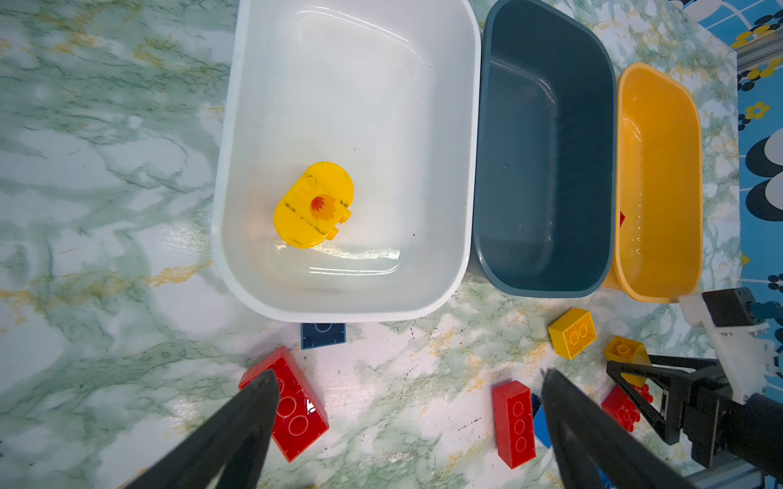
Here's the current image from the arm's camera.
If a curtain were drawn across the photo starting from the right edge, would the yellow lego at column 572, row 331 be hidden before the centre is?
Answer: yes
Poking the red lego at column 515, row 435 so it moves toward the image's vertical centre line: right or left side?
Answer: right
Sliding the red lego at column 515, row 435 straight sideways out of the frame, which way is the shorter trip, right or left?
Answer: right
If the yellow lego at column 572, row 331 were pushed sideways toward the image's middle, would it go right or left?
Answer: left
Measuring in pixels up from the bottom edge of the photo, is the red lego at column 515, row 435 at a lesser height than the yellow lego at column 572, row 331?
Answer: yes
